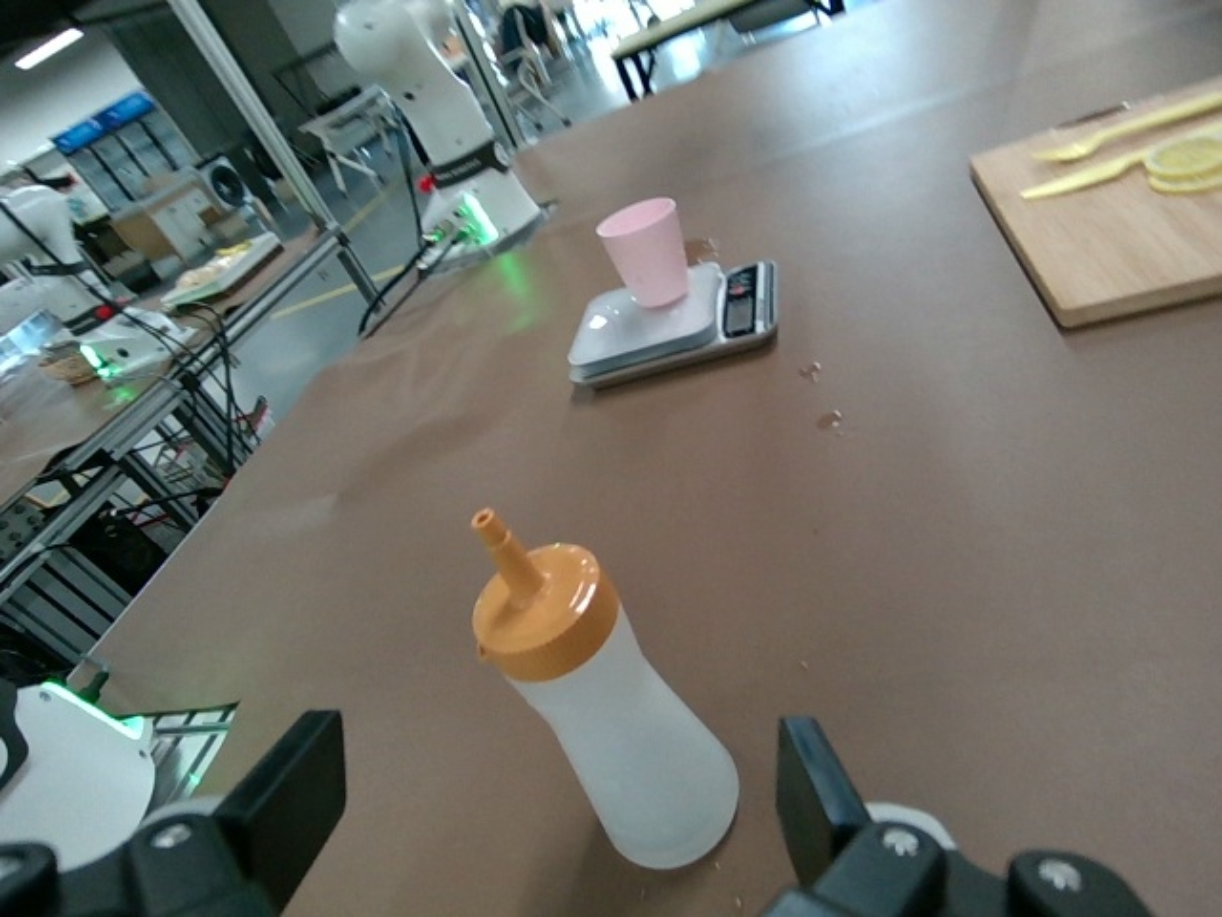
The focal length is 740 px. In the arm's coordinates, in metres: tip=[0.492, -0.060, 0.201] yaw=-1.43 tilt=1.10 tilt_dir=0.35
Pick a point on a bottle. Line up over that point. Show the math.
Bottle: at (602, 711)
Going straight down, the gripper lands: below the image
Error right in the image: about -0.034 m
Error up in the image: about 0.076 m
Image right, in the arm's axes = (cos(yaw), sin(yaw)) = (cos(-1.43), sin(-1.43)) = (0.140, -0.990)
Image up, in the arm's axes = (-sin(yaw), cos(yaw)) = (0.990, 0.140)
Move = error right * image right + error up * image up = -0.034 * (0.140, -0.990) + 0.076 * (0.990, 0.140) = (0.070, 0.044) m
Goal = tip + move = (0.492, -0.060) + (0.070, 0.044) = (0.562, -0.016) m
Distance to move = sqrt(0.070^2 + 0.044^2) = 0.083 m
Lined up to begin with (within 0.02 m)? 0.083 >= 0.02, so no
